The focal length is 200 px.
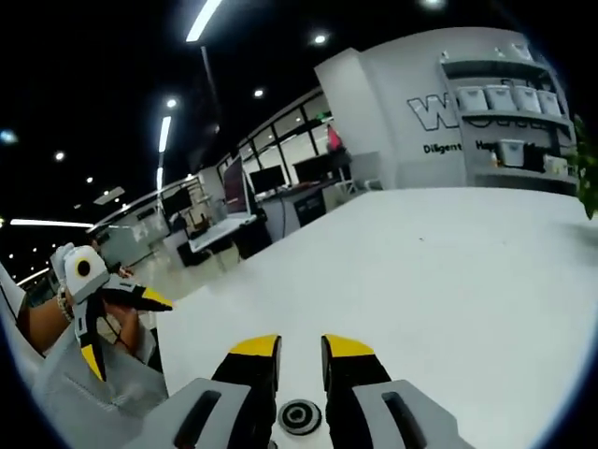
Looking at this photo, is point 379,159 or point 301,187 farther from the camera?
point 301,187

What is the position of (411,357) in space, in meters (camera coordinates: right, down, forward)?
(0.130, 0.142, 0.175)

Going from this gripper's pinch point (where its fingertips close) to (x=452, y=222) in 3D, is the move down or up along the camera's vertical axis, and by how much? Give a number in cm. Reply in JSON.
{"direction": "up", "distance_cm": 10.5}

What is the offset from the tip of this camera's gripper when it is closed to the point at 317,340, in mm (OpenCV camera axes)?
(18, 85, 128)

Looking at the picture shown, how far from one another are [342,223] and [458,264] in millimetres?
462

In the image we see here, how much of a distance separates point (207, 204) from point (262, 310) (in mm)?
4549

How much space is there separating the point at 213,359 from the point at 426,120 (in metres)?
2.536

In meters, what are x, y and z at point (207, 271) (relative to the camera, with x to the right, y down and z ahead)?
(-1.432, 0.526, 2.753)

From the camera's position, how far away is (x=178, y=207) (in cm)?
318.0

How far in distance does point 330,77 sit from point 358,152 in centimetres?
111.0

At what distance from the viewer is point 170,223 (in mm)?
3267

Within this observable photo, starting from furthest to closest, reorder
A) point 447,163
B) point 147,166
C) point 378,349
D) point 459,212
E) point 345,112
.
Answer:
1. point 147,166
2. point 345,112
3. point 447,163
4. point 459,212
5. point 378,349

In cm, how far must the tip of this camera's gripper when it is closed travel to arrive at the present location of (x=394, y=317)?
18.5

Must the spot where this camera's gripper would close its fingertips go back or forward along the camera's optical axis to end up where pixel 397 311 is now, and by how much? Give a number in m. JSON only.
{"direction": "forward", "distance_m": 0.128}

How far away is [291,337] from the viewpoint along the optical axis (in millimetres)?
274

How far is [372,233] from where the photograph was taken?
54.4 centimetres

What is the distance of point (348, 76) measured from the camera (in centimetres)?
174.4

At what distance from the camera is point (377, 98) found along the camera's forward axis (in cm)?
171.9

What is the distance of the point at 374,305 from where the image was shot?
11.24 inches

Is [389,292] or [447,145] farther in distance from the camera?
[447,145]

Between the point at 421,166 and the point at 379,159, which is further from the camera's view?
the point at 379,159

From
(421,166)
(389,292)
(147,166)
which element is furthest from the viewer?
(147,166)

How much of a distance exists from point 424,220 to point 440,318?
15.36 inches

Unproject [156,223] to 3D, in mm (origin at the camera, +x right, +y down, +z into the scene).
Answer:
(-3794, -373, 4152)

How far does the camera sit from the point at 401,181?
1091mm

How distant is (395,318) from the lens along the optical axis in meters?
0.243

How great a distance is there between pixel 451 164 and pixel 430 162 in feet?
0.450
